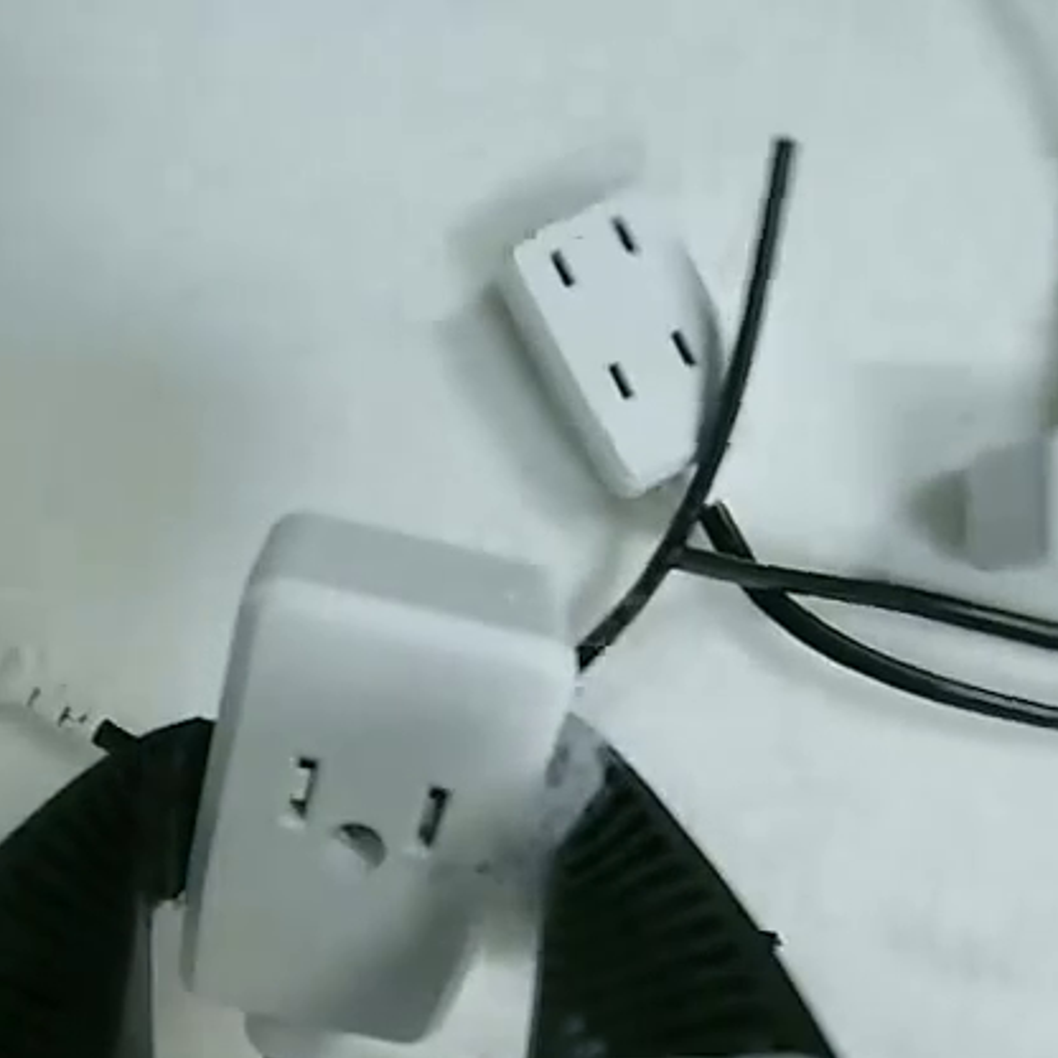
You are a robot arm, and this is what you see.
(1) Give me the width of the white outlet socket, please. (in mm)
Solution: Approximately 35 mm.
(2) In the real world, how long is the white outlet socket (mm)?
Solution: Approximately 54 mm.
